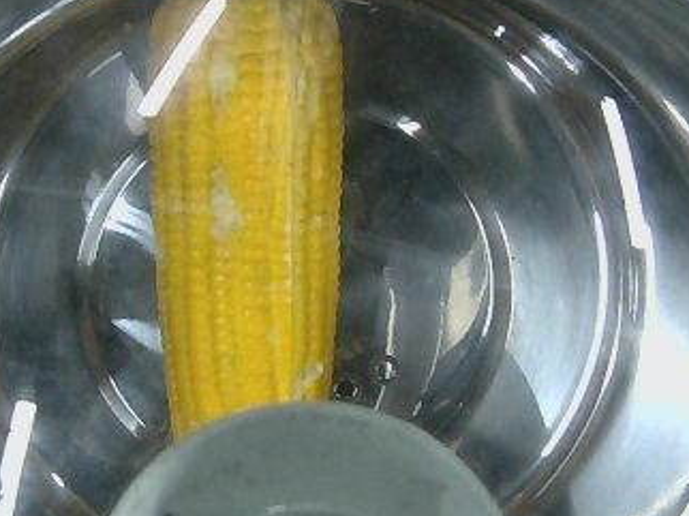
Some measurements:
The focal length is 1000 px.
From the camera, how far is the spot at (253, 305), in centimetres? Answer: 25.4
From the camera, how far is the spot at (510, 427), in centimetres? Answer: 30.3
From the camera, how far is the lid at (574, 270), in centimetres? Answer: 29.6
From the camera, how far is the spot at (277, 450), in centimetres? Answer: 16.2
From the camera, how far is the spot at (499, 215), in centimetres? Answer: 30.2
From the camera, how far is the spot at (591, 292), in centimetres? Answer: 29.3
